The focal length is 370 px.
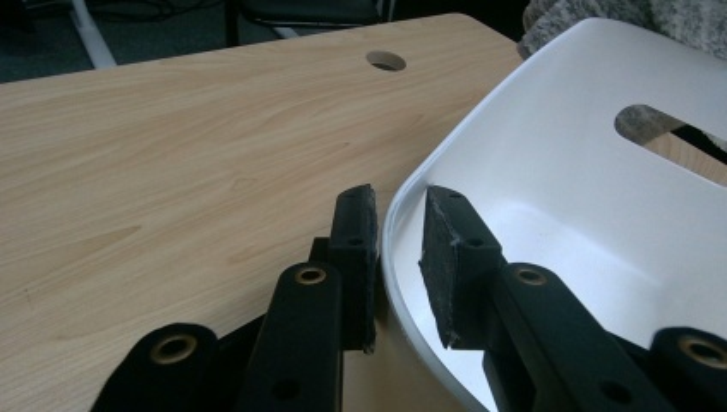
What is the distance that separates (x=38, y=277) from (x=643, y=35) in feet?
1.192

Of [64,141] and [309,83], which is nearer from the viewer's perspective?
[64,141]

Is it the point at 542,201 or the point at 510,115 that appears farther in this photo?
the point at 542,201

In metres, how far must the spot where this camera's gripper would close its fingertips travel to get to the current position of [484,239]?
0.040

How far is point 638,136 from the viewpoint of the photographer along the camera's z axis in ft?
0.796

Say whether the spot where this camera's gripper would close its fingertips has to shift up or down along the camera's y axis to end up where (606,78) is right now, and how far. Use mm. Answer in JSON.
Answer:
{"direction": "up", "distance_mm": 85}

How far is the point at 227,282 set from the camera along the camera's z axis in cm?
22.4

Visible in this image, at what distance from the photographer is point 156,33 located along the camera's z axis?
5.034ft

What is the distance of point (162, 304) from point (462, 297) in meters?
0.191

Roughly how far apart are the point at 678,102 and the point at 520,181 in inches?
3.85

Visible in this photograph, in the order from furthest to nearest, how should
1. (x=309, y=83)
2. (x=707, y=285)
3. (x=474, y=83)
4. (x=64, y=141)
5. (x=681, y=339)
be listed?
(x=474, y=83)
(x=309, y=83)
(x=64, y=141)
(x=707, y=285)
(x=681, y=339)

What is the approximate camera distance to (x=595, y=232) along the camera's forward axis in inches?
10.78

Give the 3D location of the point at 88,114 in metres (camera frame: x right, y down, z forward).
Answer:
(-0.223, -0.075, 0.299)

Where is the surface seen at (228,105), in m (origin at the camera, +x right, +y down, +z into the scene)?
(-0.123, -0.092, 0.338)

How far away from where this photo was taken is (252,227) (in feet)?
0.834

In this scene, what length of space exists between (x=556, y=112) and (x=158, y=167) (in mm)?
281

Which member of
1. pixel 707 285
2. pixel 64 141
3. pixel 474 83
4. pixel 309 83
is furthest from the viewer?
pixel 474 83

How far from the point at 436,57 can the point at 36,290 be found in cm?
45.9

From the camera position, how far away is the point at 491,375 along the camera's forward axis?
0.240 feet

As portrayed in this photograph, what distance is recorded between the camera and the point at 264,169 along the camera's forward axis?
293 mm

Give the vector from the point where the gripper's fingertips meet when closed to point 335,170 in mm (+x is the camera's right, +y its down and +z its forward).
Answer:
(-33, -37, 192)

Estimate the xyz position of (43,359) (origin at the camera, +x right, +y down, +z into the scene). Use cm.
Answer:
(-15.6, 7.5, 18.1)

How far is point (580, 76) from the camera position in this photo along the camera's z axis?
0.225 meters

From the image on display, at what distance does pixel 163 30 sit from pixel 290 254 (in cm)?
172.8

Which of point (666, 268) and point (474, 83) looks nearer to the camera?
point (666, 268)

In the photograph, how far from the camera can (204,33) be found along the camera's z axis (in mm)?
1601

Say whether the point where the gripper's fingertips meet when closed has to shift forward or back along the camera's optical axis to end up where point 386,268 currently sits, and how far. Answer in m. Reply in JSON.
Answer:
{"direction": "back", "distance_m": 0.024}
